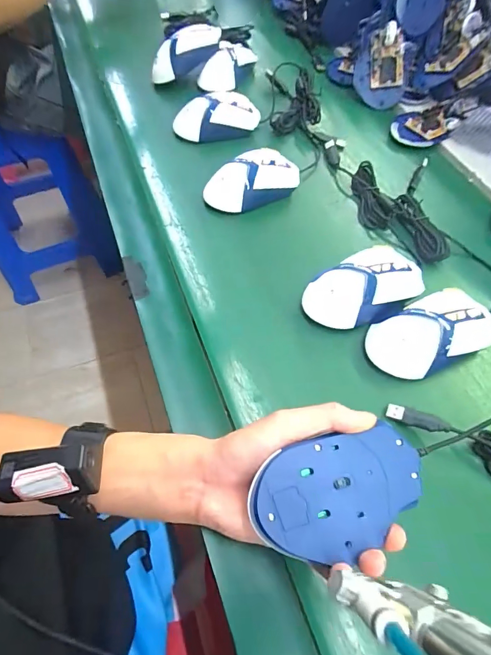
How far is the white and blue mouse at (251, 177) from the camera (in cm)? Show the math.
Endpoints: (203, 201), (297, 166)
Physical span ≈ 12.6 cm
Apparent span = sqrt((297 - 203)^2 + (201 - 166)^2) = 100 px
Focal length ≈ 380 px
Depth = focal length * physical span / apparent span = 380 * 12.6 / 100 = 47.9 cm
